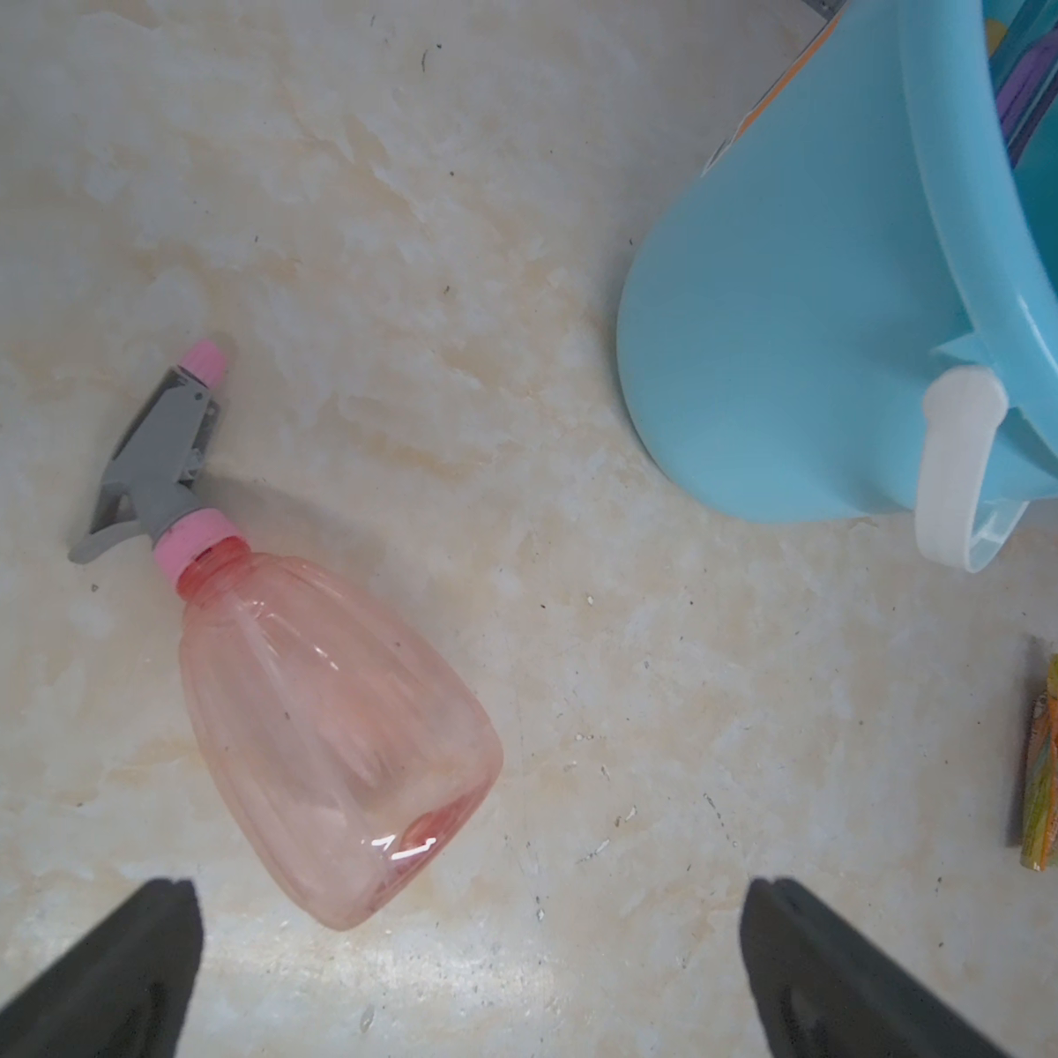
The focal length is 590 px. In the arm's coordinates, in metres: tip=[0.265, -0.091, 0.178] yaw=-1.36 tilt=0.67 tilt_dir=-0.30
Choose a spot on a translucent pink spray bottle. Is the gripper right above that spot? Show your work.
Translucent pink spray bottle: at (329, 733)
Where the gripper would land: (344, 767)
Error right in the image ~ -0.004 m
Error up in the image ~ 0.009 m
Image right, in the arm's axes = (cos(yaw), sin(yaw)) = (cos(-1.36), sin(-1.36)) = (0.209, -0.978)
Image up, in the arm's axes = (-sin(yaw), cos(yaw)) = (0.978, 0.209)
Move = error right * image right + error up * image up = -0.004 * (0.209, -0.978) + 0.009 * (0.978, 0.209) = (0.008, 0.006) m
Goal = tip + move = (0.265, -0.091) + (0.008, 0.006) = (0.273, -0.085) m
Distance to move = sqrt(0.008**2 + 0.006**2) = 0.010 m
Lined up (within 0.02 m)? 0.010 < 0.02, so yes
